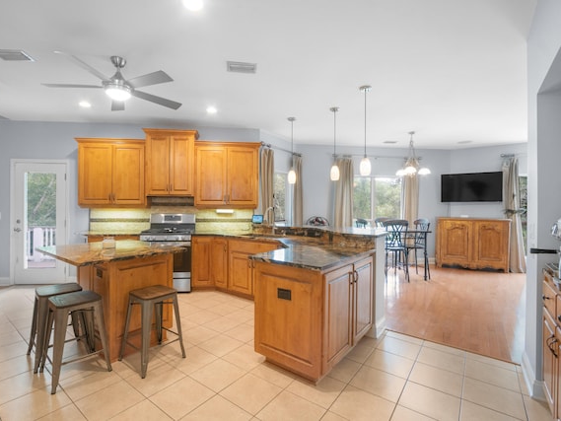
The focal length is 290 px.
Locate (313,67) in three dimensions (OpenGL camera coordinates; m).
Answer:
(0.34, 1.49, -3.02)

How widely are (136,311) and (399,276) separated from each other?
467 cm

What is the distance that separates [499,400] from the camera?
2.06 meters

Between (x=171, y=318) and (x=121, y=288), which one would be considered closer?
(x=121, y=288)

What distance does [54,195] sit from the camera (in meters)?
4.85

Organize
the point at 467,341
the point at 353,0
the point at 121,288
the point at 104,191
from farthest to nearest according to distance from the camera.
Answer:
the point at 104,191, the point at 467,341, the point at 121,288, the point at 353,0

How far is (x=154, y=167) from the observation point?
4.65 meters

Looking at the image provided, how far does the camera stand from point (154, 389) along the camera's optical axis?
210 cm

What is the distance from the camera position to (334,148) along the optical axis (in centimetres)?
673

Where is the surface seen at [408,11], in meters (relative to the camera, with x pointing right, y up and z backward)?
(0.94, 1.46, -2.14)

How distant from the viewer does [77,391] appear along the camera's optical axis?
2.06 m

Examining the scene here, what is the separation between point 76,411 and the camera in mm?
1864

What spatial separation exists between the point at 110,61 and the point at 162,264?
2.07 meters

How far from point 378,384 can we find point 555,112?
7.64 ft

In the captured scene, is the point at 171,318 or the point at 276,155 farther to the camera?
the point at 276,155

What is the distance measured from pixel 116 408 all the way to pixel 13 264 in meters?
4.37

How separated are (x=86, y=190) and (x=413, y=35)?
4878 millimetres

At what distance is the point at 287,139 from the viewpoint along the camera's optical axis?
6314 mm

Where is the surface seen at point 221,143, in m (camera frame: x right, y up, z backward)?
(-1.00, 1.13, -4.86)

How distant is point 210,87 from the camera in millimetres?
3503

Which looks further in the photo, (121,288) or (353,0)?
(121,288)

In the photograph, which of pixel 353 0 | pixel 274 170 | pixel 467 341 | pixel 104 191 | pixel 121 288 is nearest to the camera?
pixel 353 0

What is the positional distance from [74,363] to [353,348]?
7.99 ft
